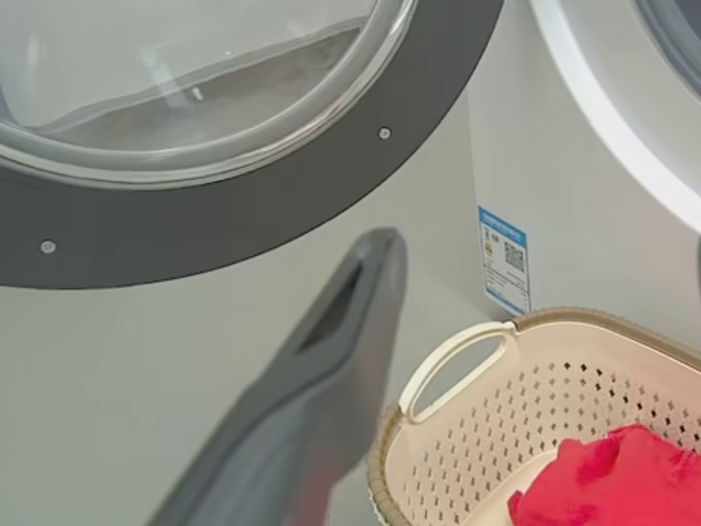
- the depth at the spot at pixel (345, 43)?
- 417 millimetres.
- If I'm looking through this camera, how far away is the spot at pixel (631, 323)?
- 512 millimetres.
- closest to cam between the spot at pixel (240, 301) and the spot at pixel (460, 375)?
- The spot at pixel (460, 375).
- which one is more distant the spot at pixel (634, 104) or the spot at pixel (247, 136)
- The spot at pixel (634, 104).
